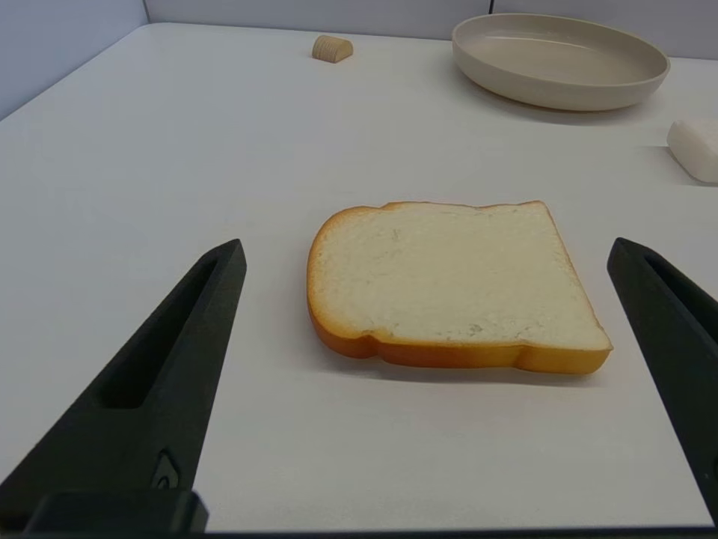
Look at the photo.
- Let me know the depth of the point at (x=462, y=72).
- 19.6 inches.
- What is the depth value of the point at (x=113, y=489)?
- 2.5 inches.
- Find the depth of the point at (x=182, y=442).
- 3.2 inches.
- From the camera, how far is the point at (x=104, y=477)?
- 2.6 inches.
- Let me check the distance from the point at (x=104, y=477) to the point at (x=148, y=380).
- 0.8 inches.
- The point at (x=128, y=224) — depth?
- 11.8 inches.
